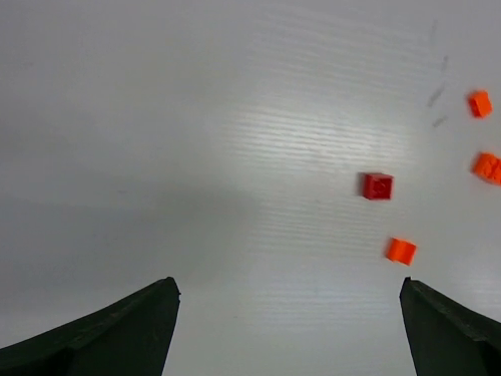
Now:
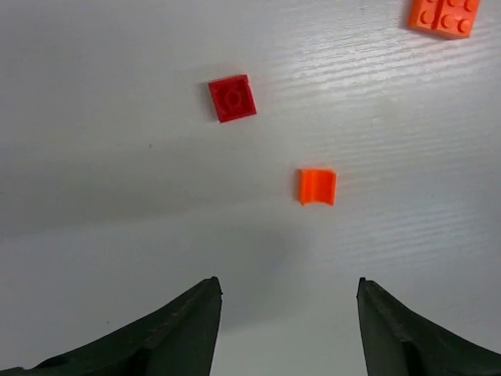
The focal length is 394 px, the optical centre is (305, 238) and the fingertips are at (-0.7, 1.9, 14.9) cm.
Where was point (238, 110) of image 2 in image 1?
[380, 194]
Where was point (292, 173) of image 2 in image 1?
[387, 239]
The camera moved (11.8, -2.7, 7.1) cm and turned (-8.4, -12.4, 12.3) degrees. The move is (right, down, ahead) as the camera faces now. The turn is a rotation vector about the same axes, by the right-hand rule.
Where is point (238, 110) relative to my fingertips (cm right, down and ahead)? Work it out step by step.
Match in image 1: (380, 194)
Lens distortion: small
With the camera's turn undone = (380, 194) rotated by (8.4, 12.4, -12.3) degrees = (458, 103)
Parallax in x = 458 - 238 = 220 px
Pixels from centre = 458 - 305 = 153 px
Depth = (focal length * move right - pixels from centre * move ahead) / parallax = (394 * 11.8 - 153 * 7.1) / 220 = (4649.2 - 1086.3) / 220 = 3562.9 / 220 = 16.2 cm
Right of the camera = (x - centre x) * depth / focal length = (238 - 305) * 16.2 / 394 = -2.8 cm
Down from the camera = (y - centre y) * depth / focal length = (110 - 238) * 16.2 / 394 = -5.3 cm
From the fingertips = (right, down, depth) - fingertips = (-2.8, -5.3, 16.2) - (-0.7, 1.9, 14.9) = (-2.1, -7.2, 1.3) cm
Would the fingertips close on that exact spot? no
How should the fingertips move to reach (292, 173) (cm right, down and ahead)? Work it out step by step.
Match in image 1: (387, 239)
Lens distortion: small
With the camera's turn undone = (387, 239) rotated by (8.4, 12.4, -12.3) degrees = (475, 150)
Parallax in x = 475 - 292 = 183 px
Pixels from centre = 475 - 305 = 170 px
Depth = (focal length * move right - pixels from centre * move ahead) / parallax = (394 * 11.8 - 170 * 7.1) / 183 = (4649.2 - 1207) / 183 = 3442.2 / 183 = 18.8 cm
Right of the camera = (x - centre x) * depth / focal length = (292 - 305) * 18.8 / 394 = -0.6 cm
Down from the camera = (y - centre y) * depth / focal length = (173 - 238) * 18.8 / 394 = -3.1 cm
From the fingertips = (right, down, depth) - fingertips = (-0.6, -3.1, 18.8) - (-0.7, 1.9, 14.9) = (0.1, -5.0, 3.9) cm
Would the fingertips close on that exact spot? no
